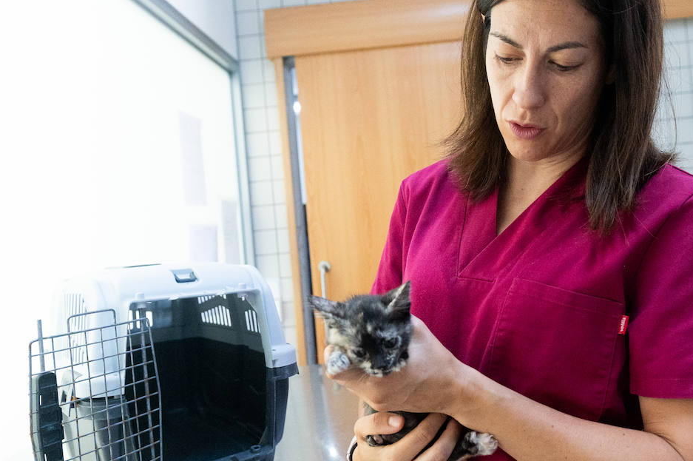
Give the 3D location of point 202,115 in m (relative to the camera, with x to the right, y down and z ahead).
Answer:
(-0.68, -0.55, 2.99)

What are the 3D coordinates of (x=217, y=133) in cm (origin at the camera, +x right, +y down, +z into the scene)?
(-64, -49, 317)

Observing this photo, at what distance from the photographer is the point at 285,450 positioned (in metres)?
1.51

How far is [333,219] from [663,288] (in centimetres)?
258

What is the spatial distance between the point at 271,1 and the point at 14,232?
7.22 feet

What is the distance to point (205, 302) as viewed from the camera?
59.1 inches

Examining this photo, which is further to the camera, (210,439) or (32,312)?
(32,312)

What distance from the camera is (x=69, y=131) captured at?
1922 mm

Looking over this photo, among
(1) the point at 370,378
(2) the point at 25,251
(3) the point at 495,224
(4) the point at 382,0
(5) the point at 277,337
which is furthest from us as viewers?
(4) the point at 382,0

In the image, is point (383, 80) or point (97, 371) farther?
point (383, 80)

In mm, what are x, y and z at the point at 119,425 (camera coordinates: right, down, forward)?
(-405, 350, 1146)

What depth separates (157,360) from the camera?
1431 millimetres

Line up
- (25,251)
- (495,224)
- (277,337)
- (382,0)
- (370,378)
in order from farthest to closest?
(382,0)
(25,251)
(277,337)
(495,224)
(370,378)

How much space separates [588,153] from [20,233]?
143 cm

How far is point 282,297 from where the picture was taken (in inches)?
135

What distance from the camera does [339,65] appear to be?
3313 millimetres

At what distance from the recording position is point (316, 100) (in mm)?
3335

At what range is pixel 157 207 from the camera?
94.5 inches

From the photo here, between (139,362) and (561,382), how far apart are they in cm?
84

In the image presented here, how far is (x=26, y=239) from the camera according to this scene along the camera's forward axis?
170 centimetres

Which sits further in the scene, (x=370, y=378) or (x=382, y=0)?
(x=382, y=0)

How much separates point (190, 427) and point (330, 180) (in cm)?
203

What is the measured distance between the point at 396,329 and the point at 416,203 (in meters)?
0.38
